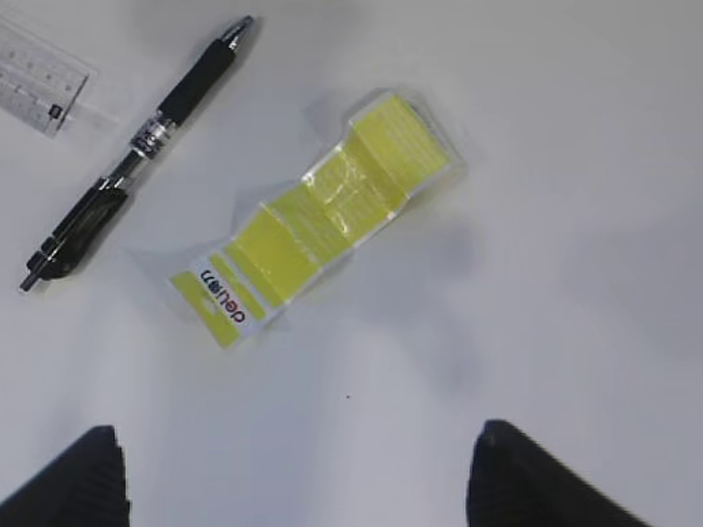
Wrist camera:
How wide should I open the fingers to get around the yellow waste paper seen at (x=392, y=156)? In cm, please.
3.5 cm
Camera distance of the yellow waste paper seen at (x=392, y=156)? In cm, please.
25.6 cm
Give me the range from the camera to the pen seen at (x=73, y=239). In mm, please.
279 mm
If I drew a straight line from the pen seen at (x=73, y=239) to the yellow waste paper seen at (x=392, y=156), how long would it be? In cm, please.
13.5 cm
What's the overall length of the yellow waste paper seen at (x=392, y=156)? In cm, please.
11.6 cm
